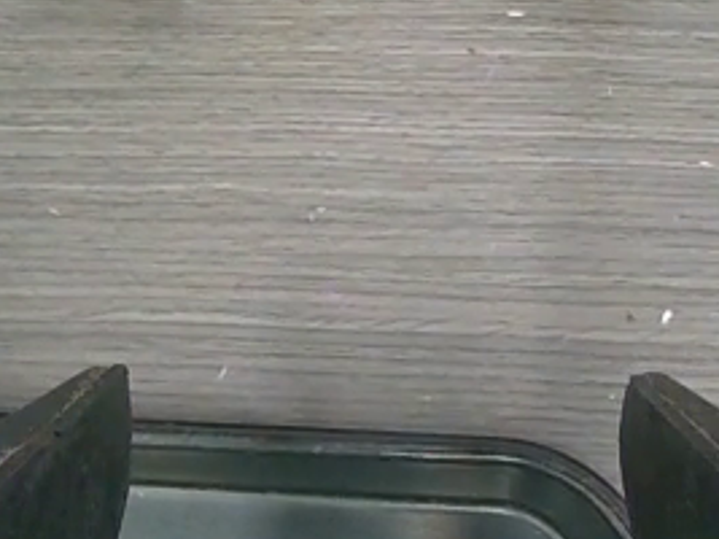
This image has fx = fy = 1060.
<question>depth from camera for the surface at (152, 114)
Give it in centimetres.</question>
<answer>That's 29.4 centimetres.</answer>
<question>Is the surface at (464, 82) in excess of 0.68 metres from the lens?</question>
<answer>No</answer>
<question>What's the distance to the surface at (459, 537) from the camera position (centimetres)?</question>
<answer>25.6 centimetres, roughly.</answer>
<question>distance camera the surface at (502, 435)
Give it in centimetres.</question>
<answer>About 26.1 centimetres.</answer>
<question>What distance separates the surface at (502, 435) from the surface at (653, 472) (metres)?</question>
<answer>My estimate is 0.132 metres.</answer>
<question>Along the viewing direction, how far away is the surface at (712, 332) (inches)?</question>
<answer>That's 10.2 inches.</answer>
